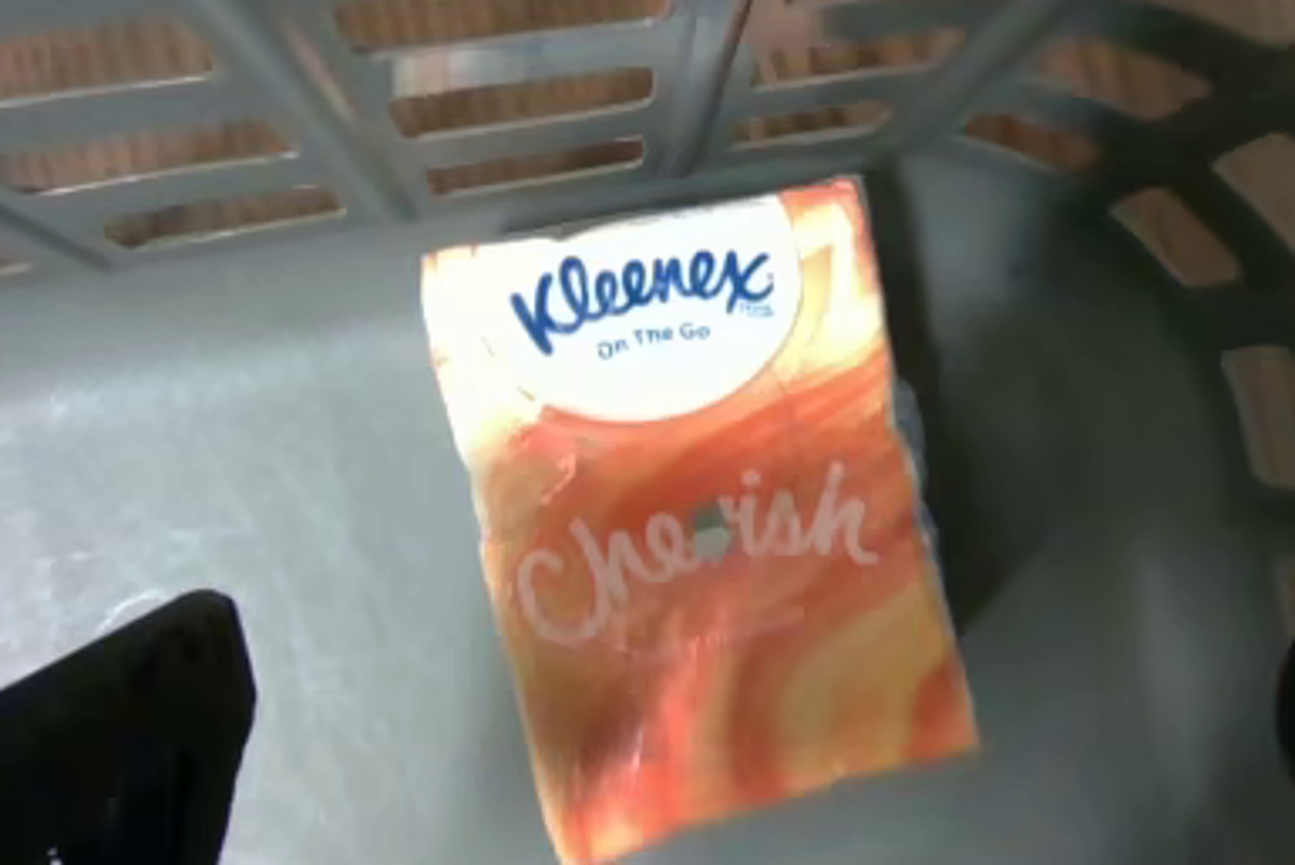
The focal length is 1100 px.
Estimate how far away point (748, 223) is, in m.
0.133
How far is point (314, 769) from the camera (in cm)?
14.5
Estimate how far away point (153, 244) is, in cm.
13.0
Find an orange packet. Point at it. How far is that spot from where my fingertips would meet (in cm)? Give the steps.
Where the fingertips would meet: pixel (747, 660), depth ≈ 9.5 cm
Orange packet: pixel (657, 344), depth ≈ 13.0 cm
Ahead = object depth - fingertip depth = 13.0 - 9.5 = 3.5 cm
Right of the fingertips ≈ -1.1 cm
Down from the fingertips ≈ -2.5 cm
Distance = sqrt(ahead^2 + right^2 + down^2) = sqrt(3.5^2 + (-1.1)^2 + (-2.5)^2) = 4.4 cm
